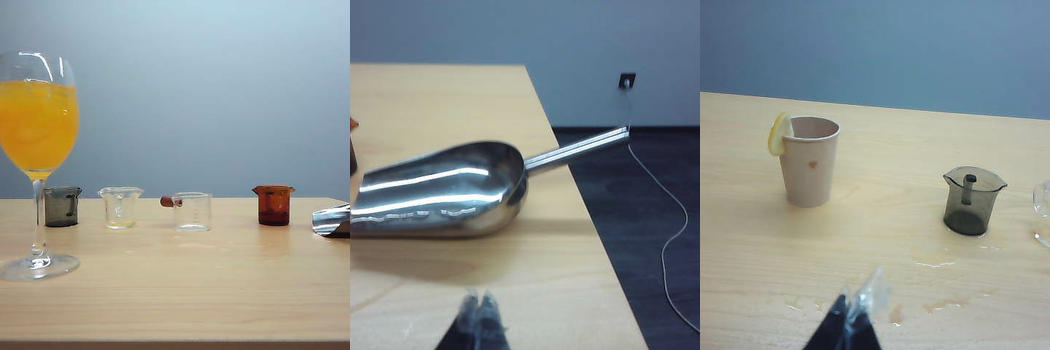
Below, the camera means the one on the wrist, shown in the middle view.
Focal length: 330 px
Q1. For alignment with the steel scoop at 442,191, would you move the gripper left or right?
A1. Going by the photo, left.

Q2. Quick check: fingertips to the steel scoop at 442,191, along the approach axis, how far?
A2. Close to 7.8 inches.

